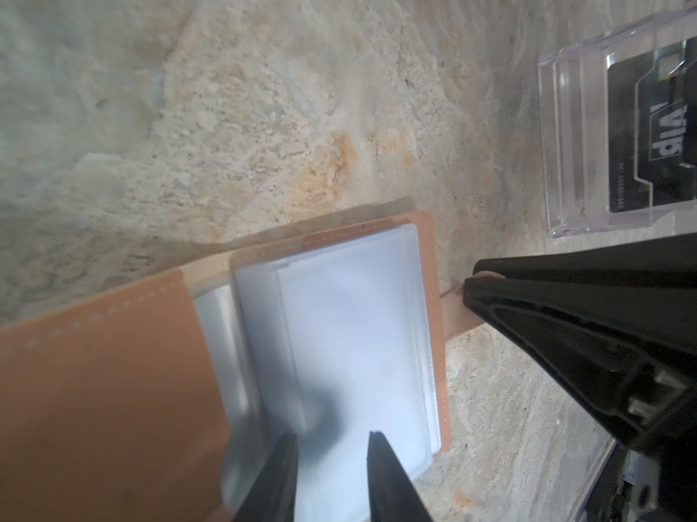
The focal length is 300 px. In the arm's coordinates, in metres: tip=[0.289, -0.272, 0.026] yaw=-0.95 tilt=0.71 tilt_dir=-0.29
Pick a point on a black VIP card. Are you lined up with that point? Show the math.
Black VIP card: pixel (670, 87)
Where the gripper would land, going straight down: (320, 436)
Offset right in the image ≈ 0.208 m
Offset up in the image ≈ 0.144 m
Image right, in the arm's axes = (cos(yaw), sin(yaw)) = (cos(-0.95), sin(-0.95)) = (0.582, -0.813)
Image up, in the arm's axes = (-sin(yaw), cos(yaw)) = (0.813, 0.582)
Move = offset right × image right + offset up × image up = 0.208 × (0.582, -0.813) + 0.144 × (0.813, 0.582) = (0.238, -0.085) m
Target = tip + move = (0.289, -0.272) + (0.238, -0.085) = (0.527, -0.357) m
Length of the move = √(0.238² + (-0.085)²) = 0.253 m
Lined up (within 0.02 m)? 0.253 ≥ 0.02, so no
